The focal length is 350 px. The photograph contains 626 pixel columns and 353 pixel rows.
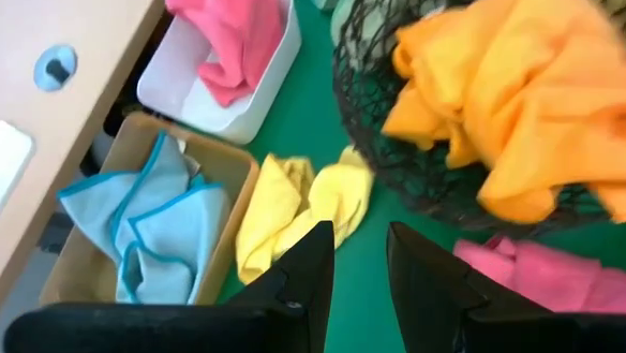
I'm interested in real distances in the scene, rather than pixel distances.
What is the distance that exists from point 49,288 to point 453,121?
49.8 centimetres

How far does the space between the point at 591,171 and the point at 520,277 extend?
12.3 cm

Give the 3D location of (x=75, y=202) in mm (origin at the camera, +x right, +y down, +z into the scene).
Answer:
(-265, 29, 388)

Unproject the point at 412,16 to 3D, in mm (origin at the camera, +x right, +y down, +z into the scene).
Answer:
(119, -192, 413)

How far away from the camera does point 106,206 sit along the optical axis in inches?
15.93

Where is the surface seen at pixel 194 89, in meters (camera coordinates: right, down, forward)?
(-0.169, -0.124, 0.497)

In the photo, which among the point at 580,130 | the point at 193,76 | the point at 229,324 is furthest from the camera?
the point at 193,76

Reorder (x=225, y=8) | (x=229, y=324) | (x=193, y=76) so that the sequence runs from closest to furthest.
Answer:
(x=229, y=324)
(x=225, y=8)
(x=193, y=76)

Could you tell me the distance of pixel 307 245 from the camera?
3.39 inches

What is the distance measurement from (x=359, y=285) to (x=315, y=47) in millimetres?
320

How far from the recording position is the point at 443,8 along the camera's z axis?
416 millimetres

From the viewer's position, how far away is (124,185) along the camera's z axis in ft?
1.358

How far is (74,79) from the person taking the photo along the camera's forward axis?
535 millimetres

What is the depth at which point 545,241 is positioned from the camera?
1.208 feet

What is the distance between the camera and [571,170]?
0.941 feet

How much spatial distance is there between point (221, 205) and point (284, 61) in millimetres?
199

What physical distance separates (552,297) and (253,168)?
33.1 centimetres

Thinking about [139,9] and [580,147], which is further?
[139,9]

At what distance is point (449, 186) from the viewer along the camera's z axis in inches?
15.65

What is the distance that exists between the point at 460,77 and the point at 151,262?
36.0cm

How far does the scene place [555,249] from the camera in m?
0.358

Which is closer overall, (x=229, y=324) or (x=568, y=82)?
(x=229, y=324)
